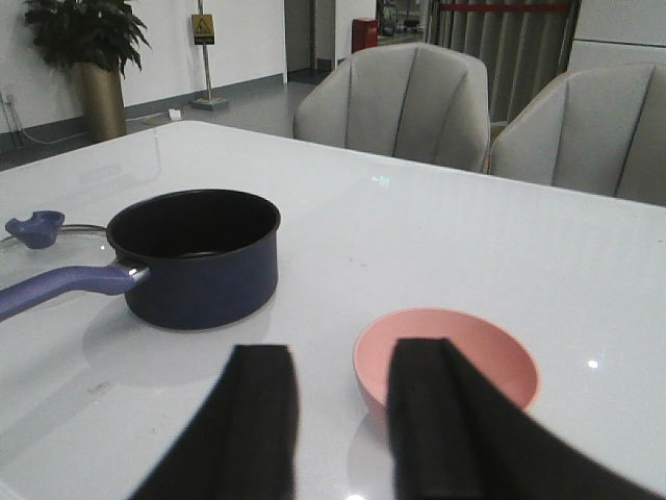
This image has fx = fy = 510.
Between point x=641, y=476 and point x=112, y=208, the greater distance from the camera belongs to point x=112, y=208.
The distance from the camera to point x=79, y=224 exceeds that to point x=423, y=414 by 61.1 centimeters.
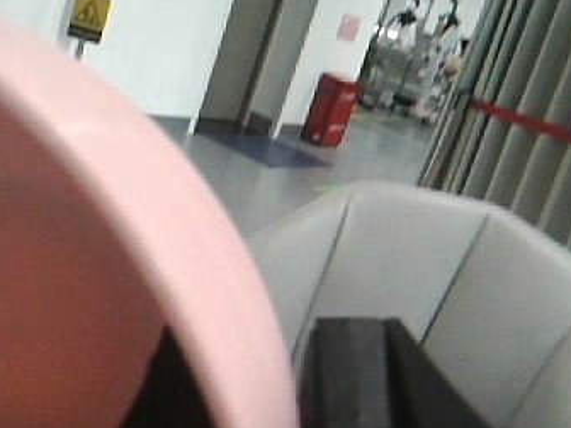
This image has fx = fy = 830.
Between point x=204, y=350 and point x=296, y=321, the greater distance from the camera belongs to point x=296, y=321.
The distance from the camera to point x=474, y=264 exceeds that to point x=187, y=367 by 87.0 centimeters.
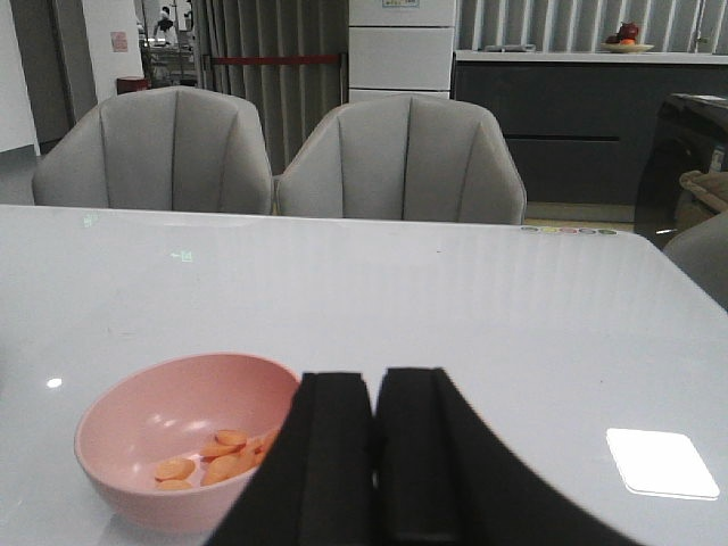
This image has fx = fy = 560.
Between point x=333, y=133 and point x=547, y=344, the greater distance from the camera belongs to point x=333, y=133.
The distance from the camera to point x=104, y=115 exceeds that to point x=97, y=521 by 85.4 centimeters.
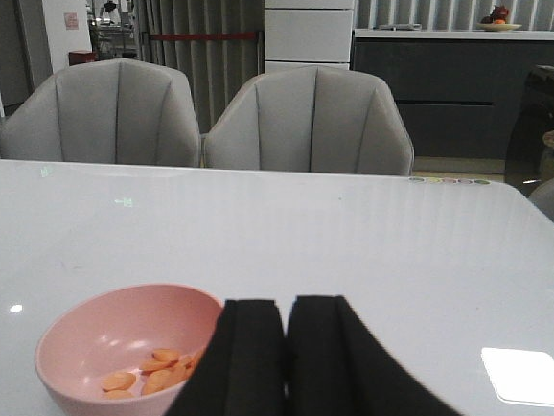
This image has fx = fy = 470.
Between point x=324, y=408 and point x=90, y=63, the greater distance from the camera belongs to point x=90, y=63.
